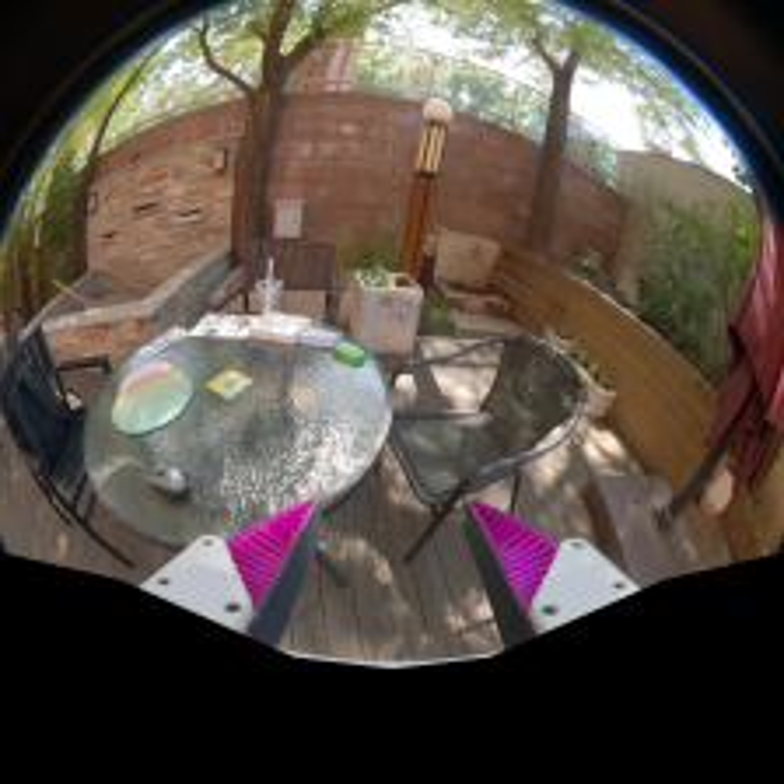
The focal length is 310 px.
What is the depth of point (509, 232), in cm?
352.4
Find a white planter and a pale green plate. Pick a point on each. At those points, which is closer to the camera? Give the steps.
White planter: at (386, 320), depth: about 211.6 cm
Pale green plate: at (152, 404), depth: about 52.3 cm
Compare the depths: 52.3 < 211.6
Answer: pale green plate
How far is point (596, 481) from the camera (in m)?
1.31
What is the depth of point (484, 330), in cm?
298.3
